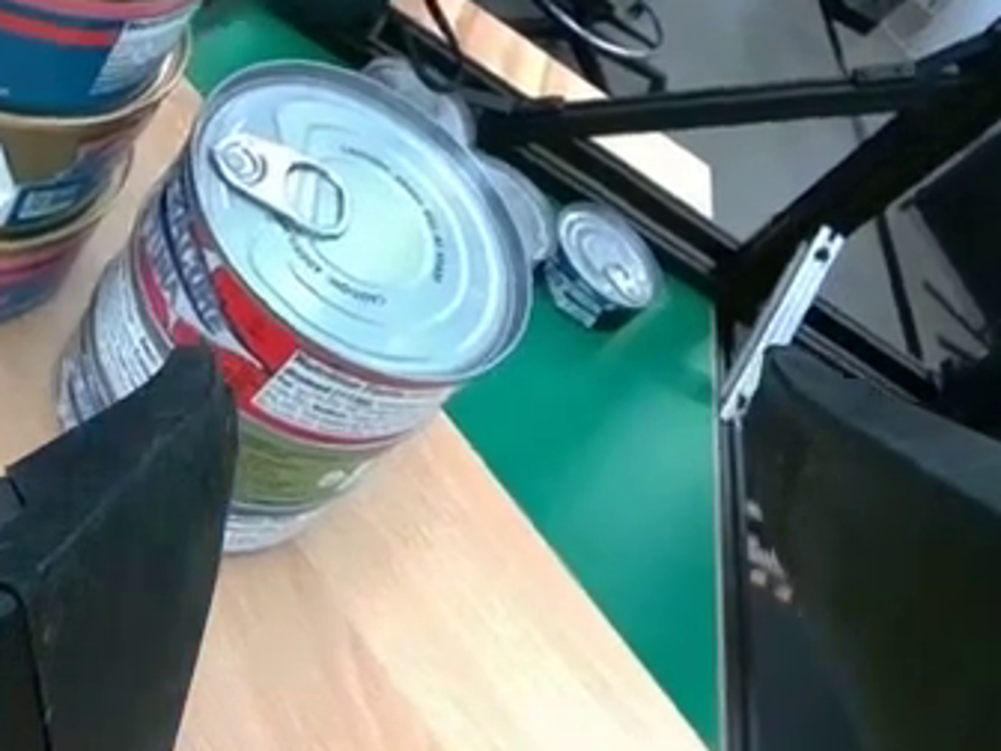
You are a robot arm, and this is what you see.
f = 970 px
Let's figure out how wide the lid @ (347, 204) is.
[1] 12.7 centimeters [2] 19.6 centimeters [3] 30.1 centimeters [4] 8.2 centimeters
4
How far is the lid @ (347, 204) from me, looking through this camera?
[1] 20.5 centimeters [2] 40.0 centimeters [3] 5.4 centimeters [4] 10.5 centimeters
1
